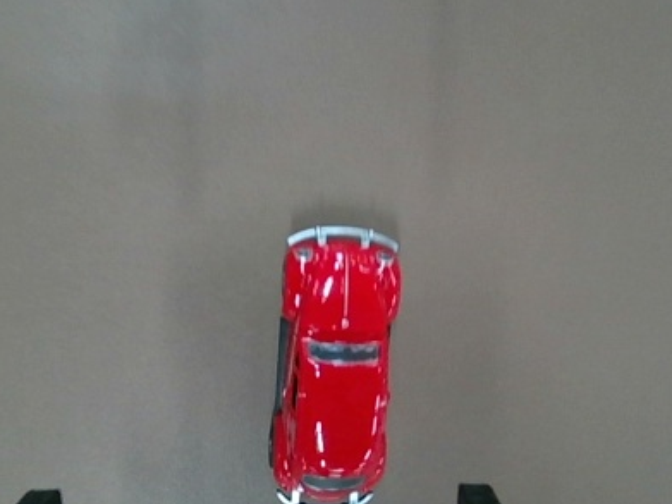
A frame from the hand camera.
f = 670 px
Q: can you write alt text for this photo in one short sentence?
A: a shiny red toy car with silver bumpers sits on a plain grey-brown surface, seen from above.
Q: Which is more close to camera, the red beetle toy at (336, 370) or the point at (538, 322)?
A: The red beetle toy at (336, 370)
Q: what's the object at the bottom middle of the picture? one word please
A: car
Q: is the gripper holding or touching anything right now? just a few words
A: no, nothing
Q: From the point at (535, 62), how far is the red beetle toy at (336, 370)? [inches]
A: 5.6 in
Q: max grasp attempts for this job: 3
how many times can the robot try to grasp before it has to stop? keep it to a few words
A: 3 attempts
